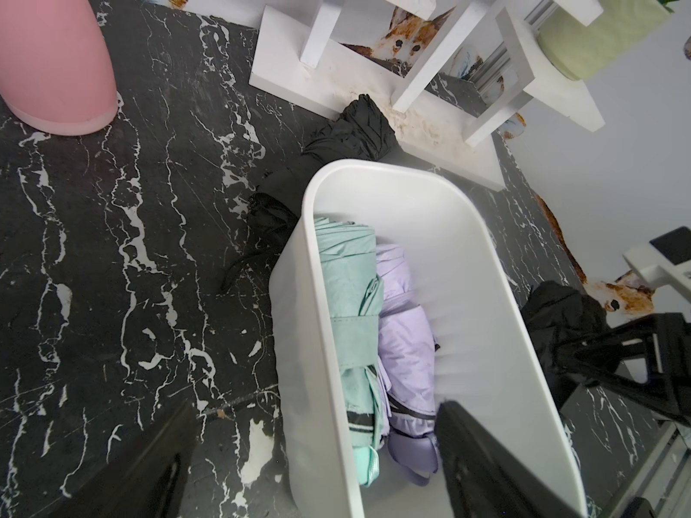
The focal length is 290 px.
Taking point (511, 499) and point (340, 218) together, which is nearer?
point (511, 499)

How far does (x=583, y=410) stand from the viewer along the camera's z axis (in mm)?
451

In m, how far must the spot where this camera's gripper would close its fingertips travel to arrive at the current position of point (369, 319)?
0.107

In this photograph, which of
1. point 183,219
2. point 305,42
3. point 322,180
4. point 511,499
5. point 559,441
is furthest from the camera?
point 305,42

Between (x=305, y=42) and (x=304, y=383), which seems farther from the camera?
(x=305, y=42)

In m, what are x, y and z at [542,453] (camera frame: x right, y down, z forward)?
(0.128, 0.120, 0.207)

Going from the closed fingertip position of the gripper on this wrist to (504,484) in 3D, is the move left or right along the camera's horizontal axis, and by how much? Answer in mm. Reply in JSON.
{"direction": "right", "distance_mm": 43}

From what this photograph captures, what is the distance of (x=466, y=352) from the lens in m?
0.253

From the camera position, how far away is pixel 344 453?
133 mm

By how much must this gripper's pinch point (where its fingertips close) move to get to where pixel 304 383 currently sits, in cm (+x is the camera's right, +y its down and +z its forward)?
(-1.7, 2.3, 8.4)

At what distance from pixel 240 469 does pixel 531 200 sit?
0.647 meters

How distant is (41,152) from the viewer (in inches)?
8.52

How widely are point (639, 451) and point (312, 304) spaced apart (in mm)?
611

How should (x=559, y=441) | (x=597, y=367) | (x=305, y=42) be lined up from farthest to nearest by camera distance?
(x=305, y=42) → (x=597, y=367) → (x=559, y=441)

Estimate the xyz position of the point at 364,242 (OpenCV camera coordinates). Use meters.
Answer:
(0.012, -0.011, 0.211)

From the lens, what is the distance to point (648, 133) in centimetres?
54.0

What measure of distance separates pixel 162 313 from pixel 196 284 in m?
0.034

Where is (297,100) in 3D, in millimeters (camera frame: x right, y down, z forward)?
(-65, -198, 377)

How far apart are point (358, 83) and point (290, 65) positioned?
0.362ft

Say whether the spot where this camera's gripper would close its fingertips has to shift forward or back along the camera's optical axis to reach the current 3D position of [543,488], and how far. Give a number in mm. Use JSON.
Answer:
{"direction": "back", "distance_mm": 31}

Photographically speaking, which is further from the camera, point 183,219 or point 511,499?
point 183,219

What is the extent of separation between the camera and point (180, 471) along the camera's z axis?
0.082m

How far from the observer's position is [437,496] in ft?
0.778

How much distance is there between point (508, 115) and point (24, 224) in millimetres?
608

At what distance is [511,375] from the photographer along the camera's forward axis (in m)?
0.224

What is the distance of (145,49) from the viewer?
0.976 feet

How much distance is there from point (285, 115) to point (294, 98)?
0.029 meters
